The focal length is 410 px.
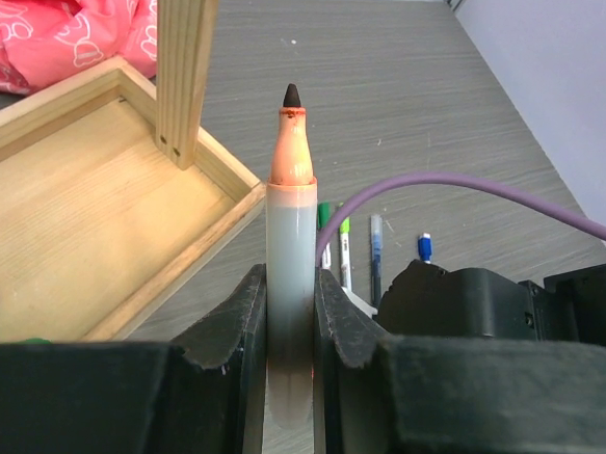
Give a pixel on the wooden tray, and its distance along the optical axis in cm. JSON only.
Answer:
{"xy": [66, 217], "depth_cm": 40.2}

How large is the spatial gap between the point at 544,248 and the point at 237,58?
1.744 feet

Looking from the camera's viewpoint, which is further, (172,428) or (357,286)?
(357,286)

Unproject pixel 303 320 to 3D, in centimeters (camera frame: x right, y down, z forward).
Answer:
(0.0, 2.7, 11.8)

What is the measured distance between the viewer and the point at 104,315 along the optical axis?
0.375 metres

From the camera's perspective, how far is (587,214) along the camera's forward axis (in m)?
0.727

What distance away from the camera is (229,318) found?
9.4 cm

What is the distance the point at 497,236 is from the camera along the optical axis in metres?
0.594

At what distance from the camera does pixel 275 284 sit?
0.379 ft

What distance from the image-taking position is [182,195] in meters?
0.453

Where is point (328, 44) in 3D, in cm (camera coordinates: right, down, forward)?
(4.2, -29.6, 66.0)

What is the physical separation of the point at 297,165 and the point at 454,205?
1.748 feet

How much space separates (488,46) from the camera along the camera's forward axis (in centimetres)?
82.7

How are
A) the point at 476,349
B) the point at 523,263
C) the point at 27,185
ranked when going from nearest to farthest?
the point at 476,349 → the point at 27,185 → the point at 523,263

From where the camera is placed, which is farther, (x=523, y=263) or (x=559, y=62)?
(x=559, y=62)

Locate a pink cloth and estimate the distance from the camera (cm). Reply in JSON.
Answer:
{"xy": [45, 21], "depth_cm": 42.2}

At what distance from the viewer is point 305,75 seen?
61.0cm

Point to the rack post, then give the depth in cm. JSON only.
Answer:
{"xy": [187, 62], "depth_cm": 33.4}

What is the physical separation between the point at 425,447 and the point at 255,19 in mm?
693

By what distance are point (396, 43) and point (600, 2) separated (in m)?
0.313
